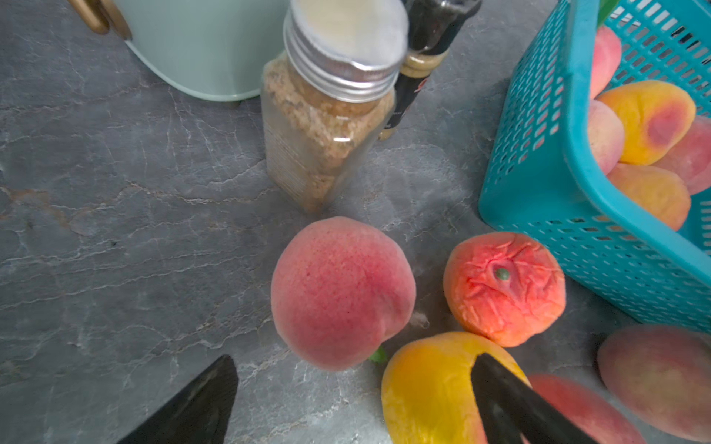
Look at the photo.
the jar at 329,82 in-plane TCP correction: 8 mm left, 90 mm up
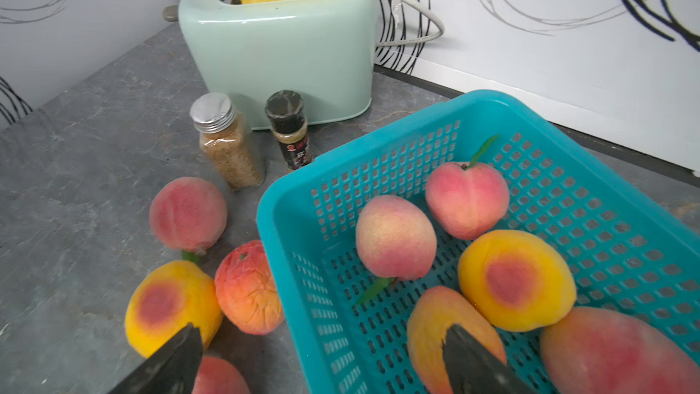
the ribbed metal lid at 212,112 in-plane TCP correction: 111 mm left, 16 mm up
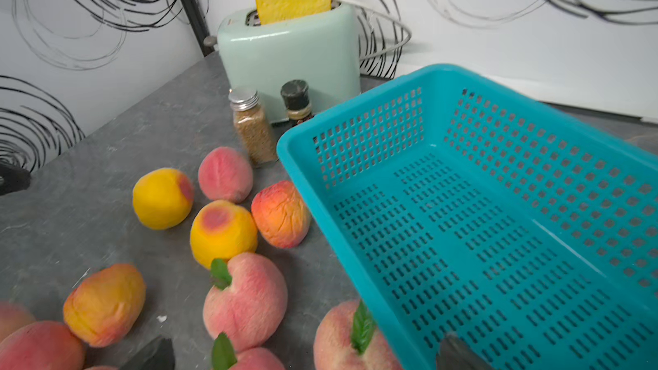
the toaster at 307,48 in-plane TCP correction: 2 mm left, 44 mm up
